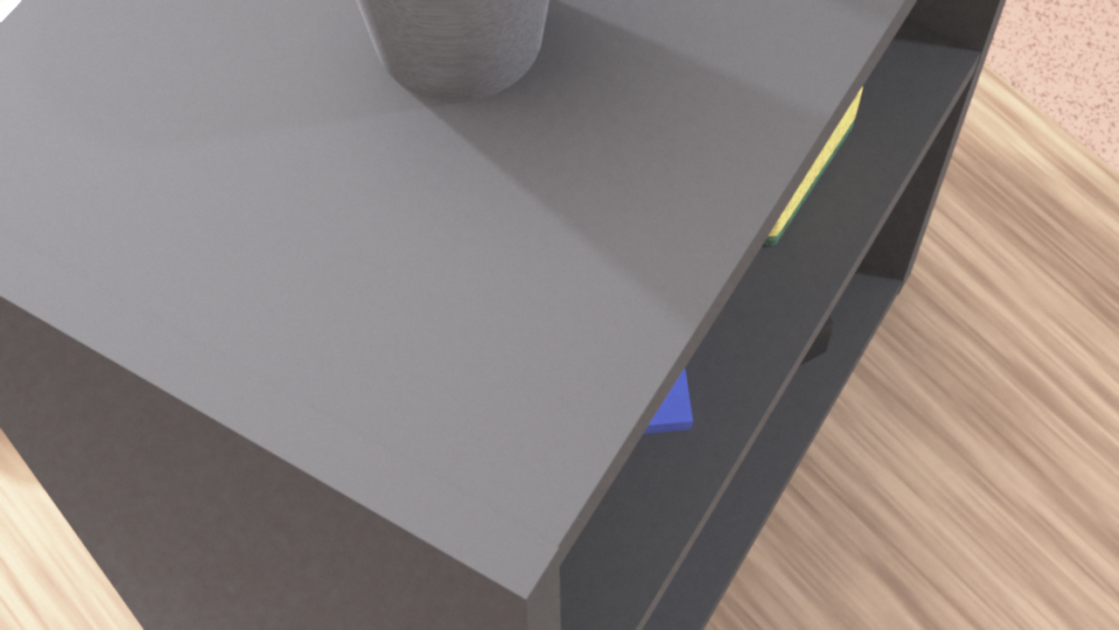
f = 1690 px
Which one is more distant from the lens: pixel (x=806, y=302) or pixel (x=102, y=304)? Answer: Pixel (x=806, y=302).
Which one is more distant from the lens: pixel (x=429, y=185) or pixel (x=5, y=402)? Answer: Pixel (x=5, y=402).
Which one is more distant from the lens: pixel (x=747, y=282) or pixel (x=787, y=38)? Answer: Pixel (x=747, y=282).
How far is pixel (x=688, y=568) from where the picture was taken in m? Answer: 0.783m.
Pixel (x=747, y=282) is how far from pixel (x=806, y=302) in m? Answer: 0.024m.
